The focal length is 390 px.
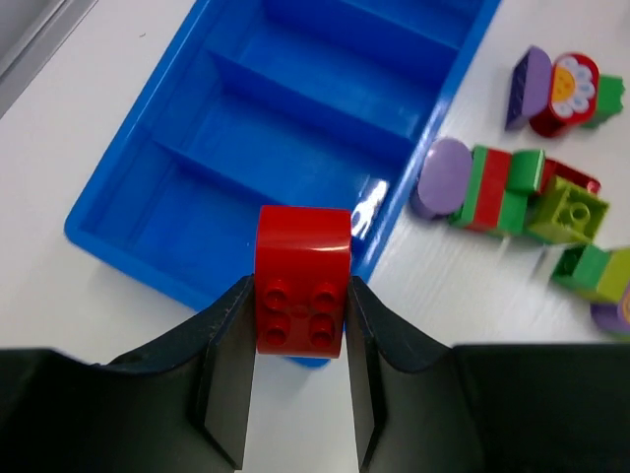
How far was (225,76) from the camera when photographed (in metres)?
0.324

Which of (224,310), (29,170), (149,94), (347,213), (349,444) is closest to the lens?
(224,310)

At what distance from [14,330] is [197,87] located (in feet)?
0.854

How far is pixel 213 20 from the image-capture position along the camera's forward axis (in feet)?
0.950

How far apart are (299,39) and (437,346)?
0.347 metres

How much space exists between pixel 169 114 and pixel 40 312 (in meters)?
0.207

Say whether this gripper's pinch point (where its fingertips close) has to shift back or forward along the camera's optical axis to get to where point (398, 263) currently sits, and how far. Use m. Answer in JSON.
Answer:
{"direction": "forward", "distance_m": 0.178}

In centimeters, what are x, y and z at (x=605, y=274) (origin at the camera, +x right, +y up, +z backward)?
(21.9, -2.9, -29.1)

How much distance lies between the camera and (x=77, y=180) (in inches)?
13.66

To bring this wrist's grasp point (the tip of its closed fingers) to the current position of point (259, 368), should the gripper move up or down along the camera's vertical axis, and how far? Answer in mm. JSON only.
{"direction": "down", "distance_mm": 90}

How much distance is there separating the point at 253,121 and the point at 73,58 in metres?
0.190

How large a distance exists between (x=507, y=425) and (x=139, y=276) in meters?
0.256

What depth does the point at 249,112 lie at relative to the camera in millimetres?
346

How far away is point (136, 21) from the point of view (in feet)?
1.213

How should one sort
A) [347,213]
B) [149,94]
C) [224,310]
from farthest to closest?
[149,94] → [347,213] → [224,310]

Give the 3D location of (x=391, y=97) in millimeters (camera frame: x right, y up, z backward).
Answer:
(65, 126, -346)

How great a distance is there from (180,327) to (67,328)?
0.301 meters

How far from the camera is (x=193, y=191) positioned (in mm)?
338

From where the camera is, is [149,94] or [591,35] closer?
[149,94]

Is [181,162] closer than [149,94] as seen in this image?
No

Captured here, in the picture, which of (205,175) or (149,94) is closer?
(149,94)

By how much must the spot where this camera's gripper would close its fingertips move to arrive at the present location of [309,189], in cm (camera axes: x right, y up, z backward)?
(-0.1, 5.9, -18.6)

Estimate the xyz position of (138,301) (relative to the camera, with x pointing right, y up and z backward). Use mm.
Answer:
(-155, -55, -329)

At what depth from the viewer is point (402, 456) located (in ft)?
0.212

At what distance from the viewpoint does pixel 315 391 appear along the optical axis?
0.314 m

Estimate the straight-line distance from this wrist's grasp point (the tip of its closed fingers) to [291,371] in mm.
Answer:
191

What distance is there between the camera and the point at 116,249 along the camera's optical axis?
253mm
